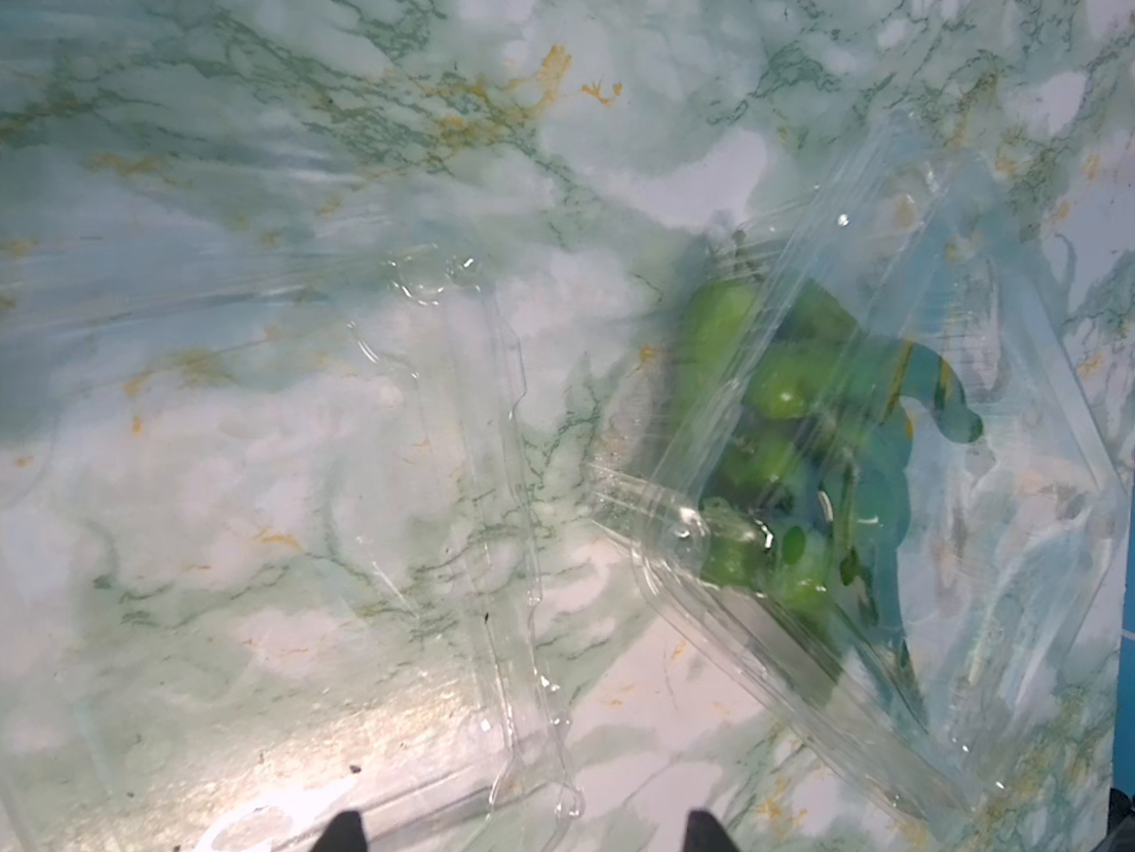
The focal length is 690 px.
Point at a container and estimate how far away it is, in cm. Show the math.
Location: (925, 421)
Opposite edges: (769, 705), (1002, 208)
Size in pixels = √((1002 - 769)² + (705 - 208)²) = 549 px
True size ≈ 22.5 cm
Depth = focal length × true size / size in pixels = 690 × 22.5 / 549 = 28.3 cm
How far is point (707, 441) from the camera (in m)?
0.231
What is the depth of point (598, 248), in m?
0.200
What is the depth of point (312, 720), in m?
0.176
